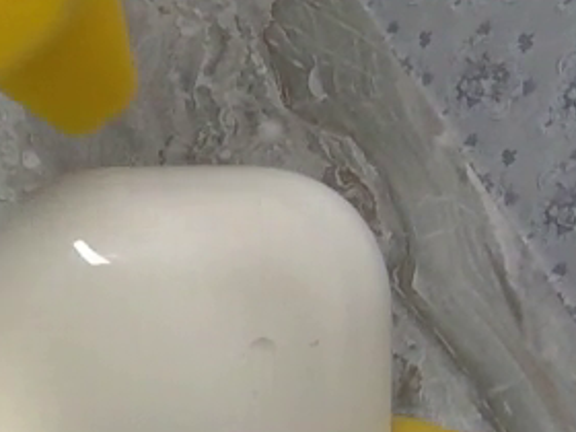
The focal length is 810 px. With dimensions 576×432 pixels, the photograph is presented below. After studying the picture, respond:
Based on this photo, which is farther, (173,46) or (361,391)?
(173,46)

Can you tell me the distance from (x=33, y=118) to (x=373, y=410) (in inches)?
15.25

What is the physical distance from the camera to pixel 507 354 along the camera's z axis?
542 millimetres

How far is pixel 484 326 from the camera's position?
21.42 inches

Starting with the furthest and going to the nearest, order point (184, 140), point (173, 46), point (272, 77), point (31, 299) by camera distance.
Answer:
1. point (272, 77)
2. point (173, 46)
3. point (184, 140)
4. point (31, 299)

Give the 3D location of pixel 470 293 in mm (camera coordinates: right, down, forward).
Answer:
(117, 50, 554)

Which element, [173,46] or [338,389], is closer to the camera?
[338,389]

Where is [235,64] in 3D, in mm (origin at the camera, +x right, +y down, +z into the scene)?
(-37, -104, 550)

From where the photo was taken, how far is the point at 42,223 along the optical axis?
0.08 metres

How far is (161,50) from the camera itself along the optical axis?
0.52m

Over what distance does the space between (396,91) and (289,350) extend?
56.8 centimetres

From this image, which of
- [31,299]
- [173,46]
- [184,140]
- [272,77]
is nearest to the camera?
[31,299]

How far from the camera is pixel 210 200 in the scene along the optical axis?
0.276 feet

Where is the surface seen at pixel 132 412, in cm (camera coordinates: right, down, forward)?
(-1.5, 1.9, 7.8)

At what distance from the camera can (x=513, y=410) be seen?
517 mm

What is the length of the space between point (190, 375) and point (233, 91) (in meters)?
0.47

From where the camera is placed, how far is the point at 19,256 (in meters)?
0.08

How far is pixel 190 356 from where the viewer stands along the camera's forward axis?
7.9 centimetres

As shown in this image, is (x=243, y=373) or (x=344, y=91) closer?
(x=243, y=373)

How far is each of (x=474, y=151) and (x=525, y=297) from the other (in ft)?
0.41

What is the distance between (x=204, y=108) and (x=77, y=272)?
1.449ft

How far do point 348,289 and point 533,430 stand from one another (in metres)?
0.47

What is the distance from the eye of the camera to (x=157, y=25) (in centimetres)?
52.9
